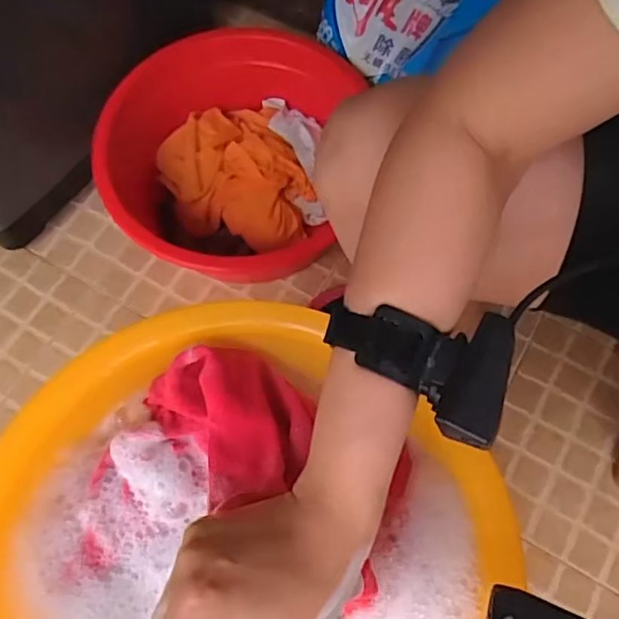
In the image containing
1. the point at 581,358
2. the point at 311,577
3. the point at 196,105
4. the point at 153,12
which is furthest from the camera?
the point at 153,12

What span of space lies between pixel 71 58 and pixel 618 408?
3.441 feet

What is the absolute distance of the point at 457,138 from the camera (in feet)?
1.036

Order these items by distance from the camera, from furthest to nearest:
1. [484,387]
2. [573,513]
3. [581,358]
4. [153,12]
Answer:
[153,12] > [581,358] > [573,513] > [484,387]

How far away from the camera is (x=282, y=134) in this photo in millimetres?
993

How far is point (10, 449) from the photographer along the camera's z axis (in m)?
0.448

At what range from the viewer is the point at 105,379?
0.472 meters

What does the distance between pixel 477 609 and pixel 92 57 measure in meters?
1.075

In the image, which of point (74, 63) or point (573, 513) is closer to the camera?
point (573, 513)

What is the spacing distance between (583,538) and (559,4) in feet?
2.377

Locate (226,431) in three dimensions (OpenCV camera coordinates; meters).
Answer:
(-0.064, 0.094, 0.461)

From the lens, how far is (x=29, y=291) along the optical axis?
0.925 m

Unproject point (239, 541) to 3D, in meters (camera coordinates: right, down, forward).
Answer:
(-0.035, 0.118, 0.305)

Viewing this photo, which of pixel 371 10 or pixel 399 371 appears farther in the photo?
pixel 371 10

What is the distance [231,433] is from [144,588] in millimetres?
137

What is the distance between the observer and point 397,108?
0.372 m

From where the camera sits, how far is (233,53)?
952 mm

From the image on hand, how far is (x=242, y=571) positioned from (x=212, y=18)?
46.81 inches

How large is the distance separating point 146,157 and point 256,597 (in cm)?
83.3

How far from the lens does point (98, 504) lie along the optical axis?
1.533ft

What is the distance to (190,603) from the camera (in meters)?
0.278

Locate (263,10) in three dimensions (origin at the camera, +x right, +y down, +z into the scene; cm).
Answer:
(-9.5, -61.1, 122.7)

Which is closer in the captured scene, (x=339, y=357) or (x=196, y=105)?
(x=339, y=357)
